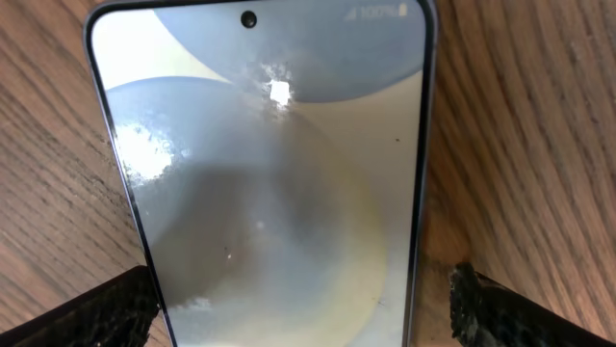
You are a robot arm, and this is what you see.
<question>fingertips to the phone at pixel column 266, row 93 under 13cm? (Y/N)</question>
<answer>Y.</answer>
